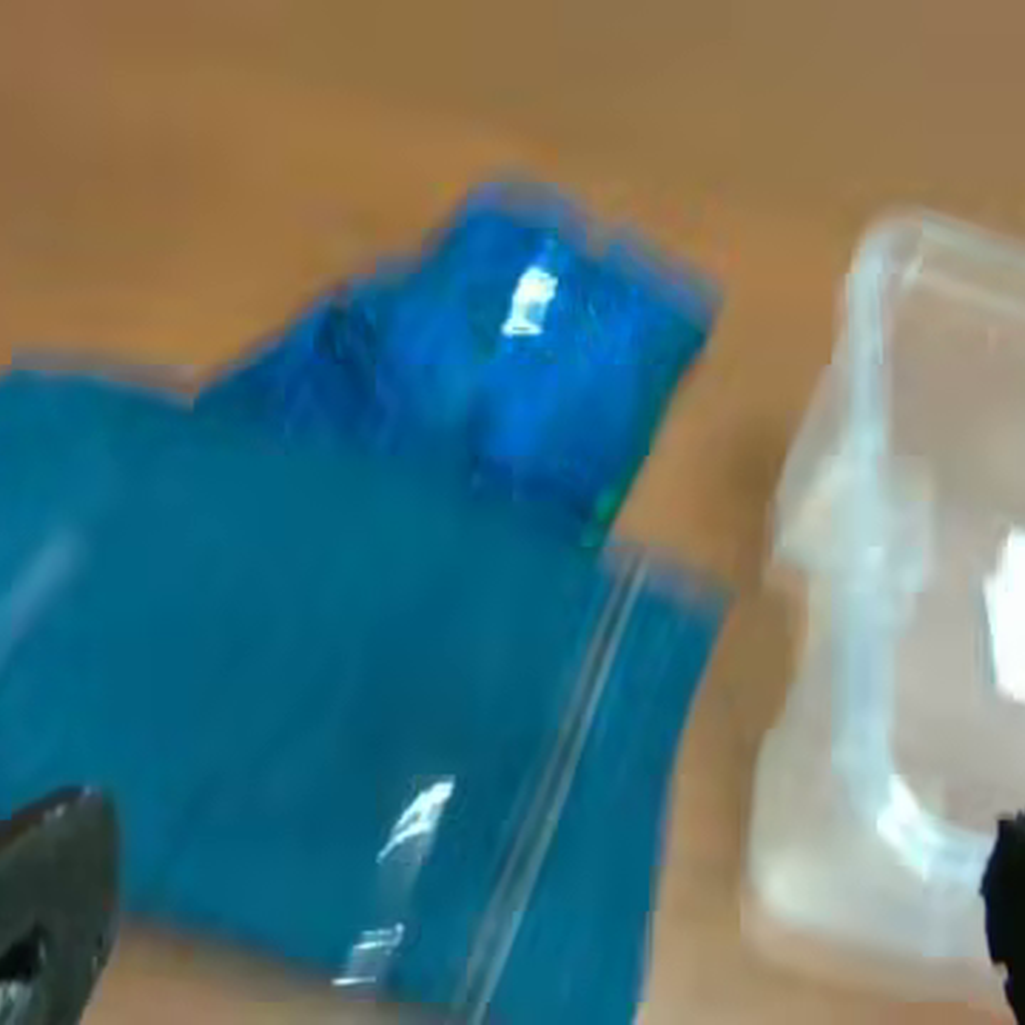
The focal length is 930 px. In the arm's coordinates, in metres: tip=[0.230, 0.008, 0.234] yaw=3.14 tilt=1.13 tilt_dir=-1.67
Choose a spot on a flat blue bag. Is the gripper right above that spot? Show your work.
Flat blue bag: at (217, 710)
Going straight down, the gripper lands: below the picture
Gap right in the picture ≈ -0.073 m
Gap up in the picture ≈ 0.105 m
Picture right, in the arm's axes = (cos(yaw), sin(yaw)) = (cos(3.14), sin(3.14)) = (-1.000, 0.002)
Picture up, in the arm's axes = (-sin(yaw), cos(yaw)) = (-0.002, -1.000)
Move = gap right × picture right + gap up × picture up = -0.073 × (-1.000, 0.002) + 0.105 × (-0.002, -1.000) = (0.073, -0.105) m
Goal = tip + move = (0.230, 0.008) + (0.073, -0.105) = (0.303, -0.097) m
Distance to move = √(0.073² + (-0.105)²) = 0.128 m
Lined up (within 0.02 m)? 0.128 ≥ 0.02, so no
